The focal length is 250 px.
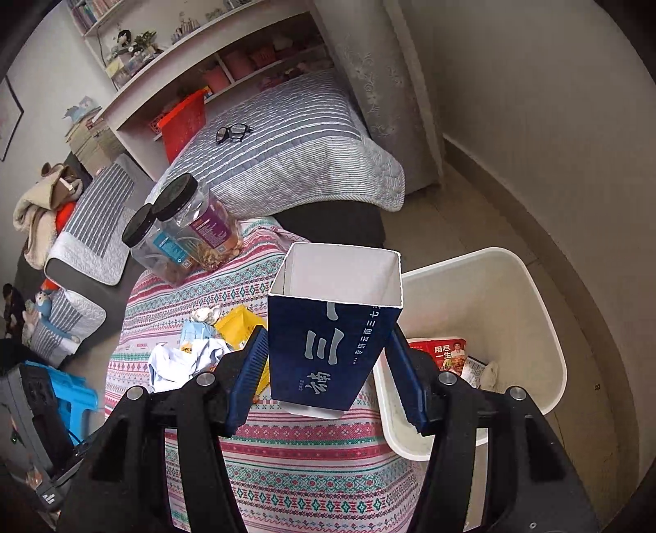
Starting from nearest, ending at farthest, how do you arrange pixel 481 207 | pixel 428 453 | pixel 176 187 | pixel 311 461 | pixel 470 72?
pixel 428 453
pixel 311 461
pixel 176 187
pixel 470 72
pixel 481 207

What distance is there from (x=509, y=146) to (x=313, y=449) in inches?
27.69

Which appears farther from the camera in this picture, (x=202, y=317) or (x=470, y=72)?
(x=470, y=72)

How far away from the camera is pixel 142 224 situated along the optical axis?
34.8 cm

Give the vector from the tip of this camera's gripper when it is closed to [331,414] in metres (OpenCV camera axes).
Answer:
(0.002, 0.068, 0.029)

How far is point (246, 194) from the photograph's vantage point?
43.6 centimetres

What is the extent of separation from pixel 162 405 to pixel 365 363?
92 millimetres

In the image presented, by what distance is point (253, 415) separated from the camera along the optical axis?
0.274 meters

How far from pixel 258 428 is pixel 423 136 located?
67.9cm

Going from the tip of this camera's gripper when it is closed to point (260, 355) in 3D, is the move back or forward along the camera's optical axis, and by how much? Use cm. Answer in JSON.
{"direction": "back", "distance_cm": 2.5}

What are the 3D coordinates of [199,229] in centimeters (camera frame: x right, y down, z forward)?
(-20.8, -6.2, 37.0)

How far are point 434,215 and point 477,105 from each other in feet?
1.128

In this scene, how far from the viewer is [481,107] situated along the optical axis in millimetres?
455

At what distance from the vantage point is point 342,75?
49.9 centimetres

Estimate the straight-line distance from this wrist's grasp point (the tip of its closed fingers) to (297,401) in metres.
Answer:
0.056

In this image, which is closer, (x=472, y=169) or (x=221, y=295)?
(x=221, y=295)

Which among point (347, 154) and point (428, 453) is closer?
point (428, 453)

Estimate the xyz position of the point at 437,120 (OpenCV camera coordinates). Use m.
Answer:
(0.275, -0.369, 0.513)

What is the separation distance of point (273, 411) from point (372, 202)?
1.106 feet

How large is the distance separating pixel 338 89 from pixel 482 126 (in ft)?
1.277

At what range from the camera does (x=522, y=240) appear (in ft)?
1.733

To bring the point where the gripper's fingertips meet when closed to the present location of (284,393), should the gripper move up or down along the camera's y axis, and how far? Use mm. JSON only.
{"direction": "down", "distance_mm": 42}

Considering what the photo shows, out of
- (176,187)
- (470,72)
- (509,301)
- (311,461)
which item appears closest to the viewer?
(311,461)

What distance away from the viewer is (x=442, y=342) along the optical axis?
45.2 centimetres

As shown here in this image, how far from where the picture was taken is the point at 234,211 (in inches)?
18.44

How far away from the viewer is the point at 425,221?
0.669m

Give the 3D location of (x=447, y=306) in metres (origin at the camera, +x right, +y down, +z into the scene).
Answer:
(0.193, 0.062, 0.374)
